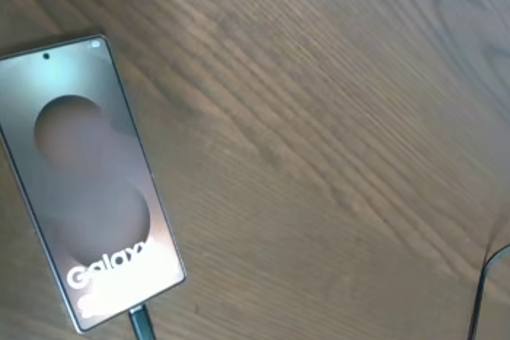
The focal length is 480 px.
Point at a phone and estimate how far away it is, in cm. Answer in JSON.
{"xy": [53, 86], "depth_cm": 26.6}
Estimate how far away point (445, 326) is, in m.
0.480
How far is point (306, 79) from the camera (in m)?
0.377
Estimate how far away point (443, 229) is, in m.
0.476
